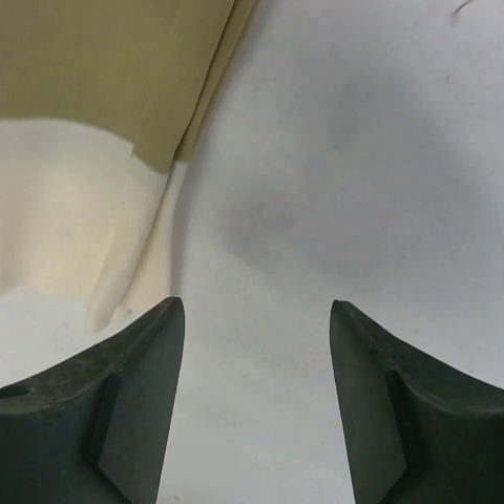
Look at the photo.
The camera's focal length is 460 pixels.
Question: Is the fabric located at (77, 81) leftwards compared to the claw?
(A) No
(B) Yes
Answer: (B) Yes

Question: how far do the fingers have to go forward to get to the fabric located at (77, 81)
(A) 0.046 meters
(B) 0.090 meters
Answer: (A) 0.046 meters

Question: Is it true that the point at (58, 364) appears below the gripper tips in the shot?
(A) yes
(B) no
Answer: (A) yes

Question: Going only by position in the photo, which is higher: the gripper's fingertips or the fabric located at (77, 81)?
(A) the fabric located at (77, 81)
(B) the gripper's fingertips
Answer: (A) the fabric located at (77, 81)

